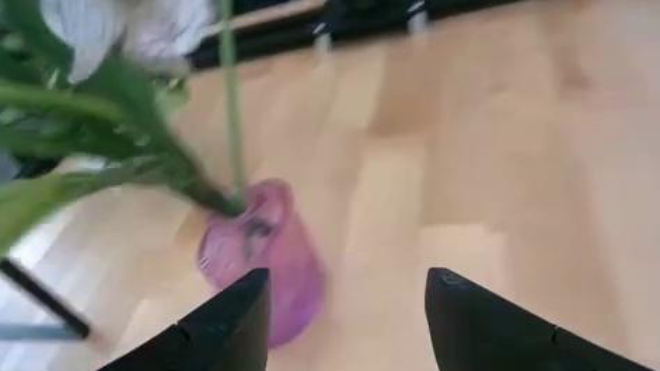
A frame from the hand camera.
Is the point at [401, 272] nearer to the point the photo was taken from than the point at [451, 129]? yes
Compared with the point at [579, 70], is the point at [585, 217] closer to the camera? yes
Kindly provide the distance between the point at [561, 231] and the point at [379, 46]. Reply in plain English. Roughly 0.31 m in a straight line.
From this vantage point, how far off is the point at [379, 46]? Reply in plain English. I'd estimate 0.51 m.
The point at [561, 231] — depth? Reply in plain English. Around 0.26 m.
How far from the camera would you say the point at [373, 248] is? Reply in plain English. Roughly 0.29 m.
